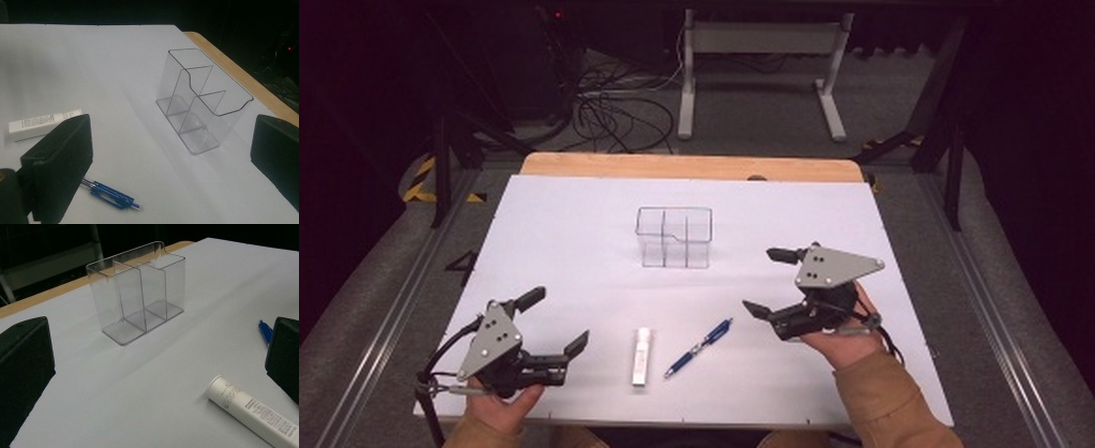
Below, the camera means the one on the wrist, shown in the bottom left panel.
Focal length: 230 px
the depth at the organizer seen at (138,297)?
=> It's 297mm away.
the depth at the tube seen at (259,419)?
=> It's 193mm away.
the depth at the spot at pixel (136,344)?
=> It's 322mm away.
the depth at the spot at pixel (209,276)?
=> It's 484mm away.
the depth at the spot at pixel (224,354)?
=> It's 291mm away.
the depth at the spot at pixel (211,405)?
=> It's 231mm away.
